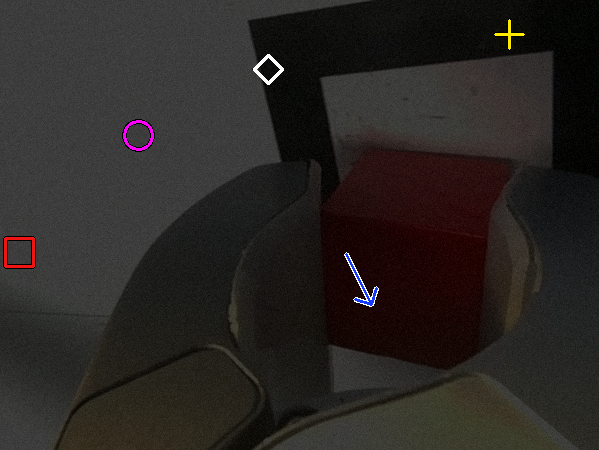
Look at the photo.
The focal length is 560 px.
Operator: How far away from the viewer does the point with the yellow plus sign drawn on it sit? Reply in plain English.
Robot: The z-distance from the camera to the point with the yellow plus sign drawn on it is 14 cm.
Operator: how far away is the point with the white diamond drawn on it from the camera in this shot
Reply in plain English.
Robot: The point with the white diamond drawn on it has a depth from the camera of 16 cm.
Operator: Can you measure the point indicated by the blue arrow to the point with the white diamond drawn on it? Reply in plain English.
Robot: Measured point to point, the point indicated by the blue arrow and the point with the white diamond drawn on it are 8 cm apart.
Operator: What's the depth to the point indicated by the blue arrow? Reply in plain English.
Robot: From the lens, the point indicated by the blue arrow is about 13 cm away.
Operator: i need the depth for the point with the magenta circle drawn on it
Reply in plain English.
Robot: The range from the camera to the point with the magenta circle drawn on it is 19 cm.
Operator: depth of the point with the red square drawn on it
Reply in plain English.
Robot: Relative to the camera, the point with the red square drawn on it sits at a depth of 24 cm.
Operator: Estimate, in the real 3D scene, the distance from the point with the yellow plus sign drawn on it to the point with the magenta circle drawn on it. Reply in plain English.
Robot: As the crow flies, the point with the yellow plus sign drawn on it to the point with the magenta circle drawn on it is 12 cm.
